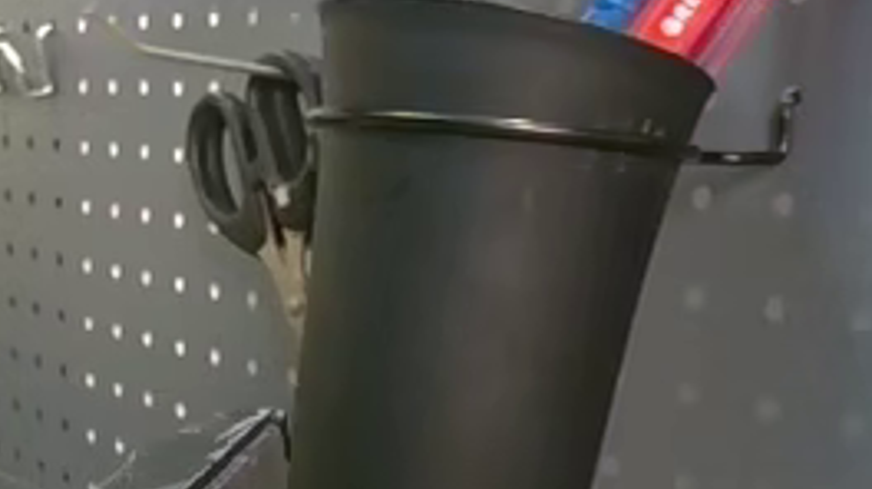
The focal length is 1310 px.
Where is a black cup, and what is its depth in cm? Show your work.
Location: (477, 299)
Endpoints: (309, 300), (630, 339)
Size in the image = √((630 − 309)² + (339 − 300)²) = 323 px
Physical size ≈ 6.5 cm
Distance = focal length × physical size / size in the image = 1310 × 6.5 / 323 = 26.4 cm
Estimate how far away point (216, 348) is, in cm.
48.3
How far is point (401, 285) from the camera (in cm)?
24.9
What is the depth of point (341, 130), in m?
0.257
